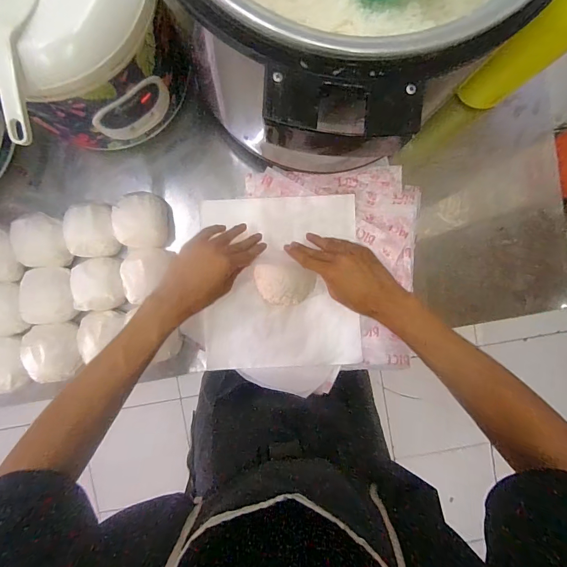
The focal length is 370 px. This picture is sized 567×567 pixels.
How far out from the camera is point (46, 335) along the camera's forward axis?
1.786 feet

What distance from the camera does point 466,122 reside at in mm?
585

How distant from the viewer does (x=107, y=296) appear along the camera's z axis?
21.26 inches

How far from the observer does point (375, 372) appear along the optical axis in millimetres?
1424

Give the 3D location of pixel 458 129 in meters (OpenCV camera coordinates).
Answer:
(0.282, -0.247, 0.587)

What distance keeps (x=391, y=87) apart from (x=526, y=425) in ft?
1.114

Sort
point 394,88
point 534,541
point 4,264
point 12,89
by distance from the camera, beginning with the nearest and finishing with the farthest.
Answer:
1. point 394,88
2. point 534,541
3. point 12,89
4. point 4,264

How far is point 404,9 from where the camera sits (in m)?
0.350

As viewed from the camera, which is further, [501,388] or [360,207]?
[360,207]

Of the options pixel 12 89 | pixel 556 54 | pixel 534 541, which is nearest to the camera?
pixel 534 541

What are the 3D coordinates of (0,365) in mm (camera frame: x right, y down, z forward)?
(-420, 121, 542)

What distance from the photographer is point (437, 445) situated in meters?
1.342

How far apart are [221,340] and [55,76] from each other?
39.3 centimetres

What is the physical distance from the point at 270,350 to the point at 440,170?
398mm

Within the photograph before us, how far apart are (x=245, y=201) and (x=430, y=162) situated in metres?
0.306

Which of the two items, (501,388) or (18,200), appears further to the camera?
(18,200)

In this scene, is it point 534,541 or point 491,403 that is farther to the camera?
point 491,403

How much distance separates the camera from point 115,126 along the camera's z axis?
47.3cm

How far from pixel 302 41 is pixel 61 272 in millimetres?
469

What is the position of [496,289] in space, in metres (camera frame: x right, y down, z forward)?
(0.347, 0.009, 0.596)

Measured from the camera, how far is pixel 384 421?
4.663ft

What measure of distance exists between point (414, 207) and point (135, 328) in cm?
44.5

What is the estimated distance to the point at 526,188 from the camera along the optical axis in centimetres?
58.1
